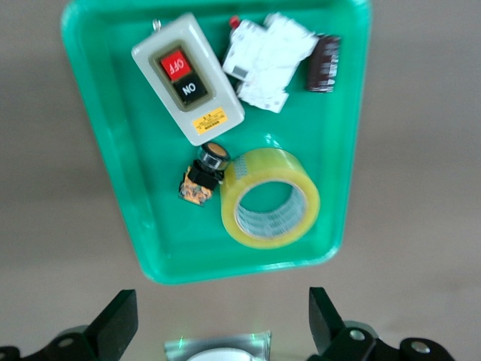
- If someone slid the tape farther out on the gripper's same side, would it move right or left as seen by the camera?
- Right.
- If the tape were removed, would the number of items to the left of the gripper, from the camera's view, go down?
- No.
